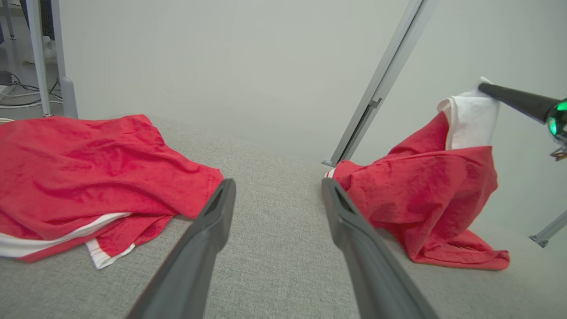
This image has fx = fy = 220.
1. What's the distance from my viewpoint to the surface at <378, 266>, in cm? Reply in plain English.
In camera coordinates, the surface at <378, 266> has a depth of 6.2 cm.
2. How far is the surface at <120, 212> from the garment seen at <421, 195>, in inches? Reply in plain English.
The distance of the surface at <120, 212> from the garment seen at <421, 195> is about 12.1 in.
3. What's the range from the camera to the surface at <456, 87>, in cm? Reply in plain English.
From the lens, the surface at <456, 87> is about 66.3 cm away.
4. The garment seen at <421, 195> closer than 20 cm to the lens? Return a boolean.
False
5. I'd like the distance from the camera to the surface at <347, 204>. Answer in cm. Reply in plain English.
The surface at <347, 204> has a depth from the camera of 8.7 cm.
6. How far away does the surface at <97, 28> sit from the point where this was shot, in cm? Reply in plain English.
In this image, the depth of the surface at <97, 28> is roughly 61.1 cm.
